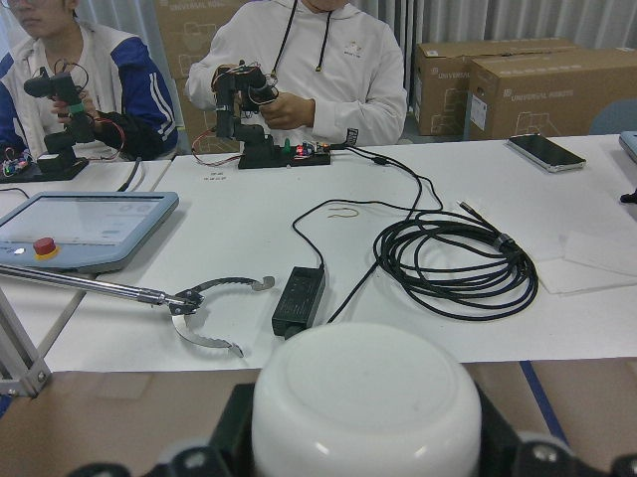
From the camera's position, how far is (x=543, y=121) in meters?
2.423

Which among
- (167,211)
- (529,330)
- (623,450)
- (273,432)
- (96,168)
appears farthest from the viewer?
(96,168)

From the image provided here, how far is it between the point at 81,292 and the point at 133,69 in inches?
33.65

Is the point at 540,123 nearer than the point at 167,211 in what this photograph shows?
No

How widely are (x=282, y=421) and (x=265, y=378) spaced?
17mm

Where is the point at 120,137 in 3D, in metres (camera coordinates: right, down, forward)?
(-0.486, -0.246, 1.126)

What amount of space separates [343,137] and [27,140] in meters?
0.930

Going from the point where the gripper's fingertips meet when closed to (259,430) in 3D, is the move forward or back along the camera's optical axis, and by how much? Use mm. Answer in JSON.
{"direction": "back", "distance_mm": 47}

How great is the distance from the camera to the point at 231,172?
979 mm

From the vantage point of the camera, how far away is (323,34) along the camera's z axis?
1.236 meters

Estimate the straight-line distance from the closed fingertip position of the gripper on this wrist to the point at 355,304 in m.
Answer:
0.462

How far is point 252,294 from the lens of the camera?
0.648 m

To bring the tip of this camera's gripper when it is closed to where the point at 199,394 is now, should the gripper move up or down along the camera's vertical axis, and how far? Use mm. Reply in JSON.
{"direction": "down", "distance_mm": 84}

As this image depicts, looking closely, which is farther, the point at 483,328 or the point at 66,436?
the point at 483,328

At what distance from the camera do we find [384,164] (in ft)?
3.165

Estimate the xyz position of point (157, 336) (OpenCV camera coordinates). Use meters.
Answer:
(-0.208, 0.125, 0.590)

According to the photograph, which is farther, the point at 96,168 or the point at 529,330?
the point at 96,168

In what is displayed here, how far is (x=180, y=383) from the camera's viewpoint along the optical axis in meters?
0.433

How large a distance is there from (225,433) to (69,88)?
1047 mm

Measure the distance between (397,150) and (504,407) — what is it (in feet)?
2.333

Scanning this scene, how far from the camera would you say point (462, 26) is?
2935mm

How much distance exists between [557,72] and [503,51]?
1.627 ft

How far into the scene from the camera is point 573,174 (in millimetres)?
880

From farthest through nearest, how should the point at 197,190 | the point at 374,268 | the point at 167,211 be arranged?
the point at 197,190 > the point at 167,211 > the point at 374,268

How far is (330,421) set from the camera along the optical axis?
10.5 cm

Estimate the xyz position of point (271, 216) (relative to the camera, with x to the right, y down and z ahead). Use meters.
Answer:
(-0.088, -0.040, 0.822)

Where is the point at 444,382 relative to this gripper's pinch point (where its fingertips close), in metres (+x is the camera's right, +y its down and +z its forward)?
(0.020, -0.021, -0.042)
